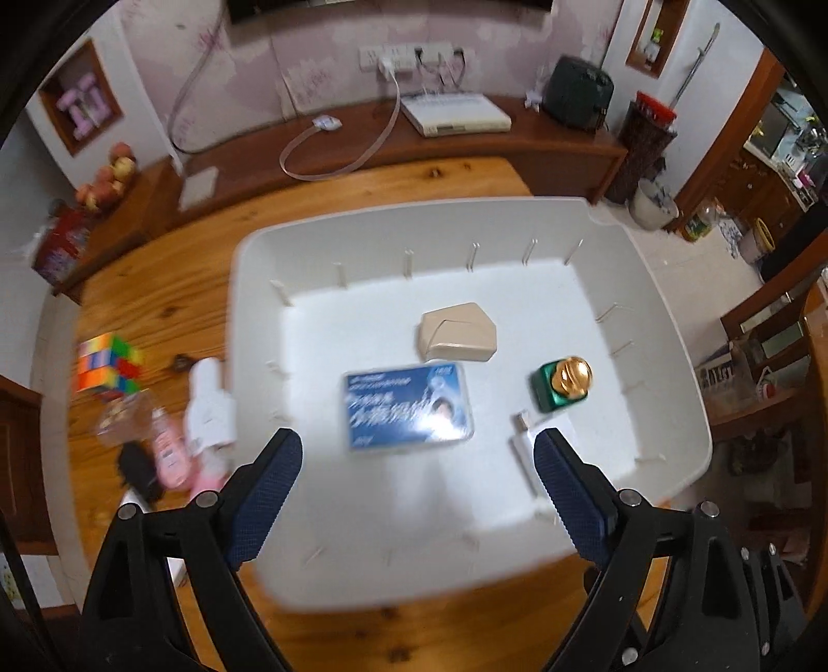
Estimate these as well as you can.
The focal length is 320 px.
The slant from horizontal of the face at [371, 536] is 1 deg.
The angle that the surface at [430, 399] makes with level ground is 1 deg.
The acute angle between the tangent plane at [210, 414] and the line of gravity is 88 deg.
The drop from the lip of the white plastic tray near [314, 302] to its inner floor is 3.3 inches.
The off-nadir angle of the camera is 24 deg.
